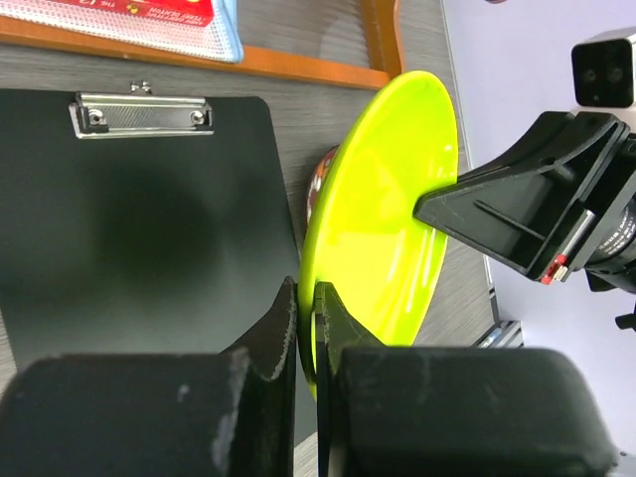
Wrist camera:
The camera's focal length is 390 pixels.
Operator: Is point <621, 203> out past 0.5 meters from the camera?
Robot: No.
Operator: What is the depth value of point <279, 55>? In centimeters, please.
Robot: Approx. 33.4 centimeters.
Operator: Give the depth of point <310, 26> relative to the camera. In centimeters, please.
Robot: Approx. 39.2 centimeters.
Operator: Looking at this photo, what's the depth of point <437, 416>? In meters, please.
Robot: Approx. 0.031 meters.
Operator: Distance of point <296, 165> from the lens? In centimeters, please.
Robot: Approx. 37.0 centimeters.
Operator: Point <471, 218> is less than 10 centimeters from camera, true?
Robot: No.
